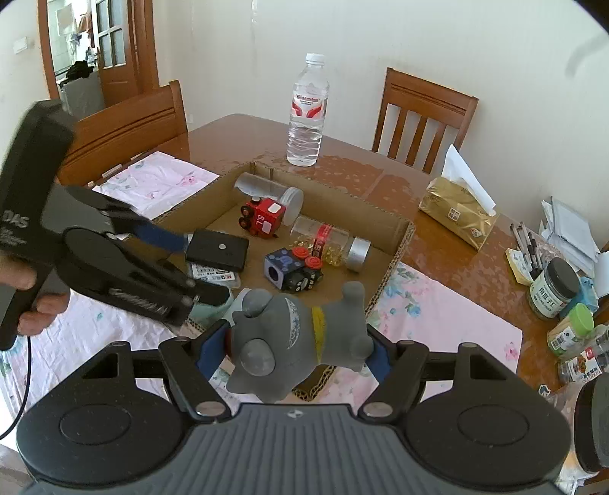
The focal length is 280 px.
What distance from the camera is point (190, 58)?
139.7cm

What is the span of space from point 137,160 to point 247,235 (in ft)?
1.253

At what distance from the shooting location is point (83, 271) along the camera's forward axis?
0.385 ft

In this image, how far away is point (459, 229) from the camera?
0.412m

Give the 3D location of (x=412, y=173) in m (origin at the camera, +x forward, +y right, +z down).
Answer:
(0.555, 0.254, -0.191)

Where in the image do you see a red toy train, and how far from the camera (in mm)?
(265,219), 340 mm

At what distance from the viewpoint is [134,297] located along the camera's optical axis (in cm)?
14.0

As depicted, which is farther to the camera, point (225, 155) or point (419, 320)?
point (225, 155)

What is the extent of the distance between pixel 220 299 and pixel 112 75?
2.578 metres

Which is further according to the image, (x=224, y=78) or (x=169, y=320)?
(x=224, y=78)

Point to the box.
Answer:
(396,251)

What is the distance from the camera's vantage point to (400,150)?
3.618 ft

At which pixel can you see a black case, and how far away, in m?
(216, 248), 0.315 m

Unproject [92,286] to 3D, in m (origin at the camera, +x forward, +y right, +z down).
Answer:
(0.124, -0.108, 0.013)

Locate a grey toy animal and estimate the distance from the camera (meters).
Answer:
(301,338), 0.110 meters

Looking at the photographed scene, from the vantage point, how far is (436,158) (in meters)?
1.023

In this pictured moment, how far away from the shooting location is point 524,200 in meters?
0.922

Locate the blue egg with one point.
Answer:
[204, 314]

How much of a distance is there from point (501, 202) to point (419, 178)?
2.658ft

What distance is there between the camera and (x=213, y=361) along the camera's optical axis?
0.106m

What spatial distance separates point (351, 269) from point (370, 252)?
60 millimetres

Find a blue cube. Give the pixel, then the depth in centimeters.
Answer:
(279, 266), 29.6 centimeters

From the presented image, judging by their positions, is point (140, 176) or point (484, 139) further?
point (484, 139)
